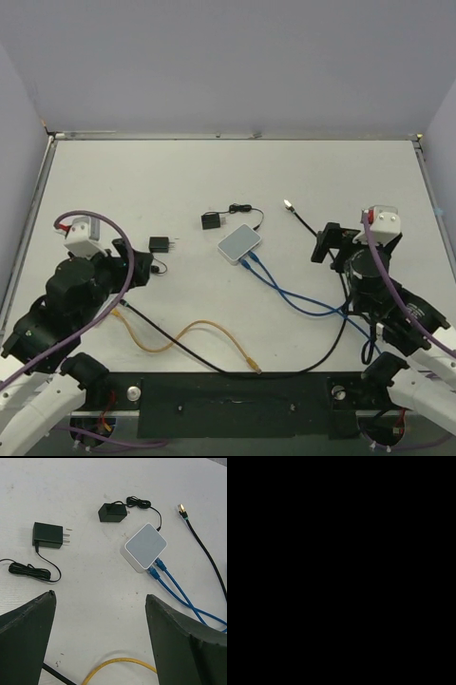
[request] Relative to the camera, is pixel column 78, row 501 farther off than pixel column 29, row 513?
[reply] yes
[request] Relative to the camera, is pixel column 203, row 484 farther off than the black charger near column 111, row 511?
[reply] yes
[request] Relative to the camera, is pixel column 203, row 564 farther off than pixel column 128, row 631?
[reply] yes
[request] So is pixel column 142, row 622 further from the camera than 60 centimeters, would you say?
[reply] no
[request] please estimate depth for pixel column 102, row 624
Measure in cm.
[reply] about 37.0 centimeters
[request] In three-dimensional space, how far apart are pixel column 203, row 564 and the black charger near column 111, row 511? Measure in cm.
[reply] about 29.5 centimeters
